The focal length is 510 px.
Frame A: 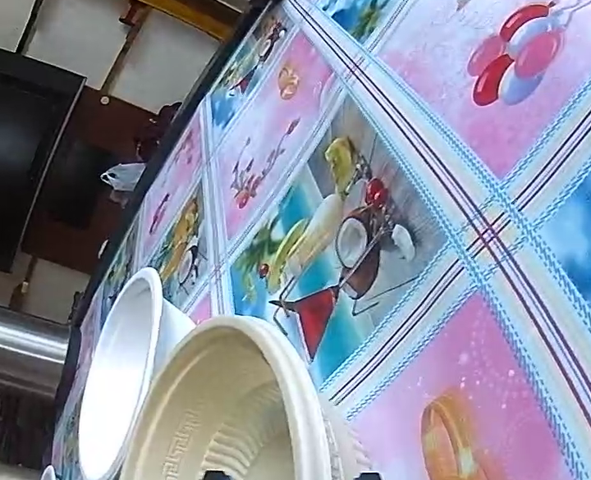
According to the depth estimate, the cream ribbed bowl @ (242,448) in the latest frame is 0.182 metres from the camera.
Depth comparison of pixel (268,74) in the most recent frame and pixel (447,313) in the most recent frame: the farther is pixel (268,74) in the most recent frame.
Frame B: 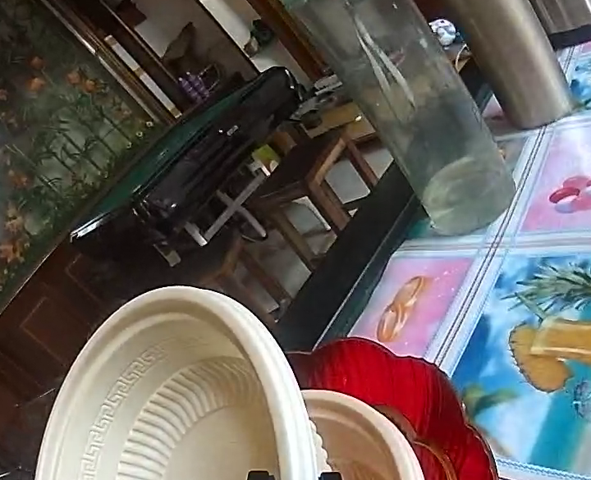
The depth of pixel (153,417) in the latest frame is 0.183 metres.
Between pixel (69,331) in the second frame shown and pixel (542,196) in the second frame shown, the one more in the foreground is pixel (542,196) in the second frame shown.
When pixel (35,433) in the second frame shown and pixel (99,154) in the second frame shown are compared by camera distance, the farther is pixel (99,154) in the second frame shown.
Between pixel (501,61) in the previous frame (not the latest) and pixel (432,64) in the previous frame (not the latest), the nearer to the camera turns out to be pixel (501,61) in the previous frame (not the latest).
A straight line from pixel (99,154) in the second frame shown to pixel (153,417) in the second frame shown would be 3.188 metres long.
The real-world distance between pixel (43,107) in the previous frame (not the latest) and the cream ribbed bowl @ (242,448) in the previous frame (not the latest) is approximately 2.381 metres.
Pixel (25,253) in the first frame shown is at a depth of 2.672 metres.
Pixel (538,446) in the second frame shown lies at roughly 0.173 metres from the camera.
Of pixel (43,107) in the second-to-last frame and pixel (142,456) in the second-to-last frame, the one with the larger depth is pixel (43,107) in the second-to-last frame.
